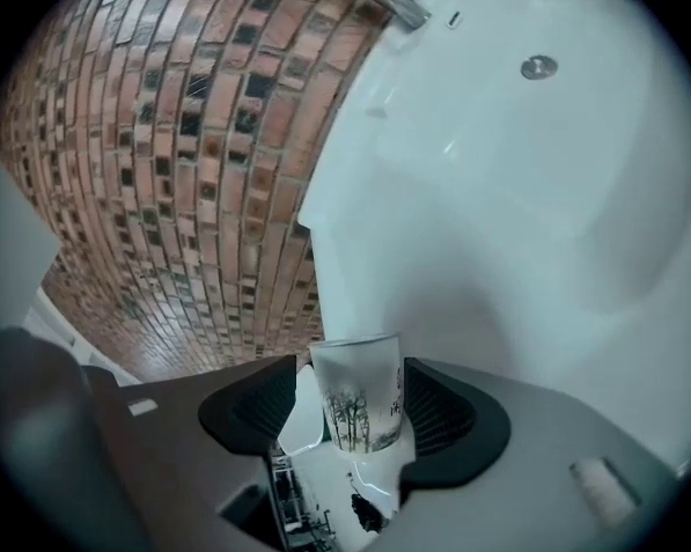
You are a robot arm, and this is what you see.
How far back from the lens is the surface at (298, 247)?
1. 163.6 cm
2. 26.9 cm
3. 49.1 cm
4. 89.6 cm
3. 49.1 cm
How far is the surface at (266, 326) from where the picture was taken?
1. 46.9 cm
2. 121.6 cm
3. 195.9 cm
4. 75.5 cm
4. 75.5 cm
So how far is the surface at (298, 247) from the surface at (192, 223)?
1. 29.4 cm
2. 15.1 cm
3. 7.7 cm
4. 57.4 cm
1. 29.4 cm
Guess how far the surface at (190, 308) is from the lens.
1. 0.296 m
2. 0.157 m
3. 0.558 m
3. 0.558 m
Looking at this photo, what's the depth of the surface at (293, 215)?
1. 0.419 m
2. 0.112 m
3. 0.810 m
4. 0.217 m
1. 0.419 m
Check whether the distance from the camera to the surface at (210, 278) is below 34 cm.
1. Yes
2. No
2. No
